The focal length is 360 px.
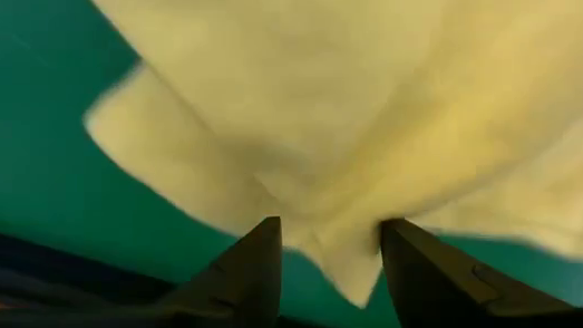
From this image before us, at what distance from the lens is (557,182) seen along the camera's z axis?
0.13 meters

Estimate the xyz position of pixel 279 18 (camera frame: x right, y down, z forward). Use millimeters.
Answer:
(-3, -40, 102)

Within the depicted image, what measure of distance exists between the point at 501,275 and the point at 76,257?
0.16m

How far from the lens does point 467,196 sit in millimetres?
129

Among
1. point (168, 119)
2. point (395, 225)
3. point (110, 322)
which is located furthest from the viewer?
point (168, 119)

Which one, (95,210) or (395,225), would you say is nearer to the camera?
(395,225)

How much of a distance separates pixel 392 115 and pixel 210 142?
0.06 meters

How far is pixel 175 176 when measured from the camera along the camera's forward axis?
0.13 meters

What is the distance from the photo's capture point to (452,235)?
0.15 metres

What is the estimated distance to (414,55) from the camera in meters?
0.10

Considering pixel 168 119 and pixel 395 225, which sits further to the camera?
pixel 168 119

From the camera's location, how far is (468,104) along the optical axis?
11.4 cm

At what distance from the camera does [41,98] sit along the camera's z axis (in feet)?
0.42

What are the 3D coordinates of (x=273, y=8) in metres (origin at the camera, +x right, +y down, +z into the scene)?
(-0.005, -0.042, 0.101)

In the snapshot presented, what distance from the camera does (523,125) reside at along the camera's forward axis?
0.384 feet

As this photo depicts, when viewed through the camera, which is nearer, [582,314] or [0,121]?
[582,314]

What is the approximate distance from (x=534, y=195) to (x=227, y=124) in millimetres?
114

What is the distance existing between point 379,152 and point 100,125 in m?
0.09

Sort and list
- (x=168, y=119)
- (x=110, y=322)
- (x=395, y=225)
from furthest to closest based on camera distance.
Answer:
1. (x=168, y=119)
2. (x=395, y=225)
3. (x=110, y=322)

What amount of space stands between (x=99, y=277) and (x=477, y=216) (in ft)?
0.52

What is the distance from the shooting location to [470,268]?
0.07m

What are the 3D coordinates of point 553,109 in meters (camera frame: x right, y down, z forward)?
(0.085, -0.018, 0.116)

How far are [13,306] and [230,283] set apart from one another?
0.15 m
